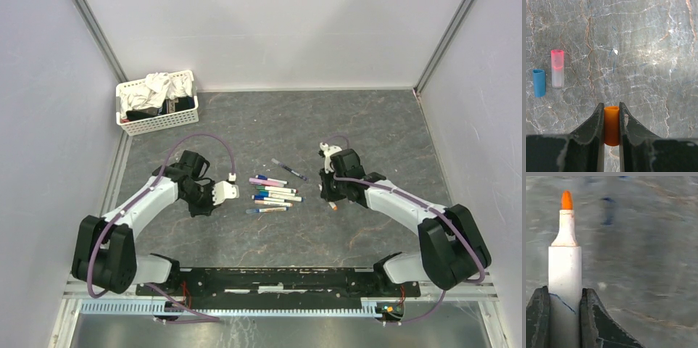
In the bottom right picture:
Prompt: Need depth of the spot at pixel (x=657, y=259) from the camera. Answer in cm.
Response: 17.5 cm from the camera.

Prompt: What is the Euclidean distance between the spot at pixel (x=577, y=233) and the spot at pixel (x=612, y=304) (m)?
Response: Close to 0.039 m.

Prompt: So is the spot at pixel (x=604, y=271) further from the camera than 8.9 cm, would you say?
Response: yep

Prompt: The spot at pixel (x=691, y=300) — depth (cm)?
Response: Its depth is about 18.1 cm.

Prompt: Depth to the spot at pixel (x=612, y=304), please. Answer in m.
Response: The spot at pixel (x=612, y=304) sits about 0.182 m away.

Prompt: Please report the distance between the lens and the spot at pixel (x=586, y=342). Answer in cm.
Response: Roughly 9.2 cm.

